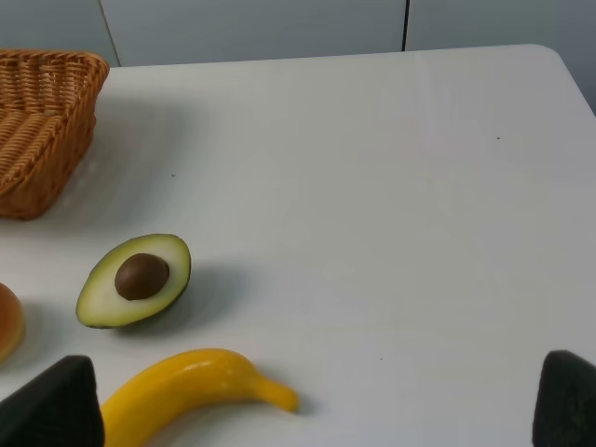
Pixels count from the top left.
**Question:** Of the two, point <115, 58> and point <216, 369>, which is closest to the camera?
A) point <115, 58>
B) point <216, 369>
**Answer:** B

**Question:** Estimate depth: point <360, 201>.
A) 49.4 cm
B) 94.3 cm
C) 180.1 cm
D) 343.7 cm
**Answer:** A

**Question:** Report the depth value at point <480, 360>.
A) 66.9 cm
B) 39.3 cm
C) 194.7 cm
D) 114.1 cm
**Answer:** B

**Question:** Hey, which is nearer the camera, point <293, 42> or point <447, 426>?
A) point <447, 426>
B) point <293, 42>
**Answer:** A

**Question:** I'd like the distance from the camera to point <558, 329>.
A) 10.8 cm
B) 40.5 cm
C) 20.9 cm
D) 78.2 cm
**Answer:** B

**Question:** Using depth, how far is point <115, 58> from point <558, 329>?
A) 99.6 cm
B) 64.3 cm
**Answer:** B

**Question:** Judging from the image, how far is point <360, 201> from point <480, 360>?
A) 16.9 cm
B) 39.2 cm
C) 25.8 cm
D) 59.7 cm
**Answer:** A

